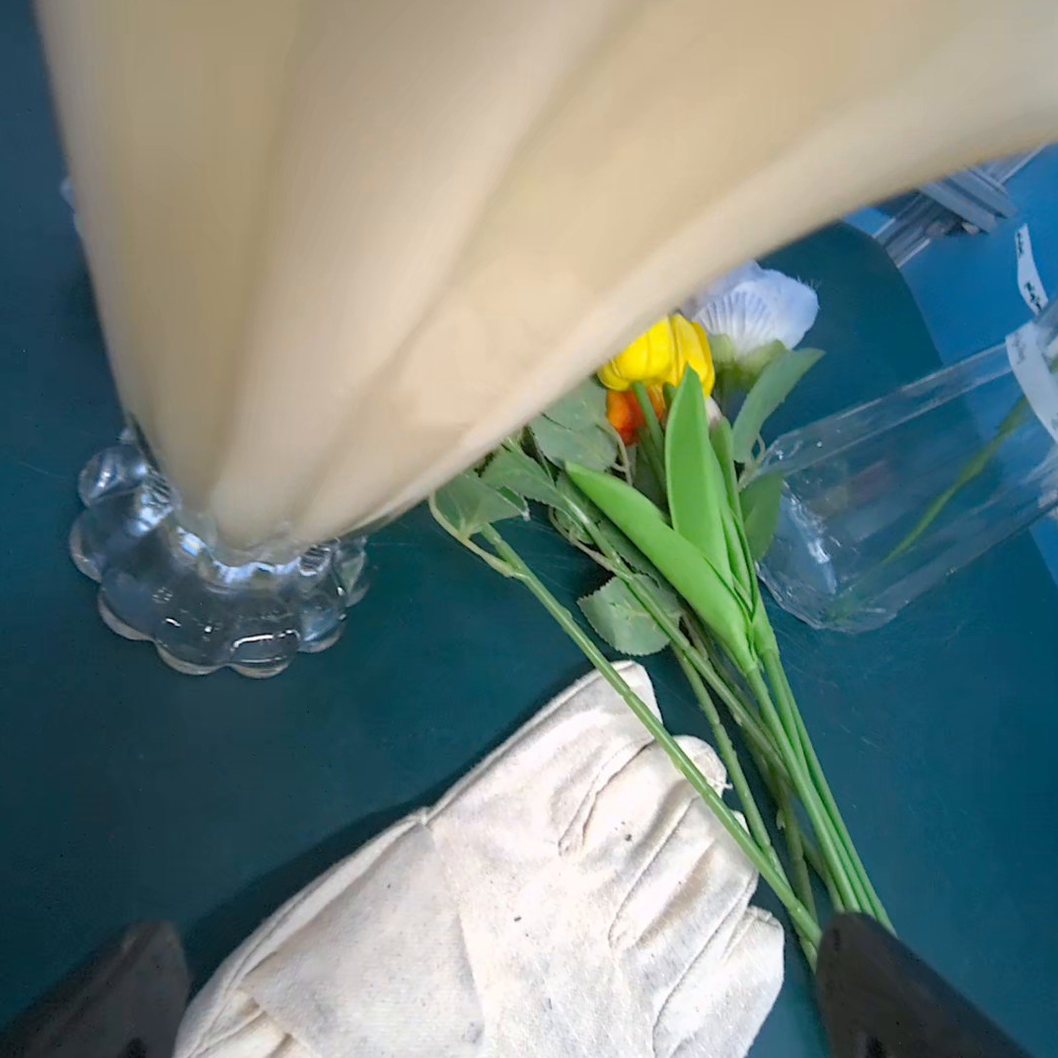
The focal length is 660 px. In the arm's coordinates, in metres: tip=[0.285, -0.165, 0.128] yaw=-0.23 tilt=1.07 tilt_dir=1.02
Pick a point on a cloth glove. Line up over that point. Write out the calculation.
Cloth glove: pixel (540, 941)
Spot straight below the gripper: (303, 927)
Gap right in the image ~ 0.078 m
Gap up in the image ~ -0.003 m
Image right, in the arm's axes = (cos(yaw), sin(yaw)) = (cos(-0.23), sin(-0.23)) = (0.974, -0.228)
Image up, in the arm's axes = (-sin(yaw), cos(yaw)) = (0.228, 0.974)
Move = gap right * image right + gap up * image up = 0.078 * (0.974, -0.228) + (-0.003) * (0.228, 0.974) = (0.075, -0.021) m
New position = tip + move = (0.285, -0.165) + (0.075, -0.021) = (0.360, -0.186) m
Distance to move = sqrt(0.075**2 + (-0.021)**2) = 0.078 m
Lined up before the move (within 0.02 m)? 0.078 >= 0.02, so no
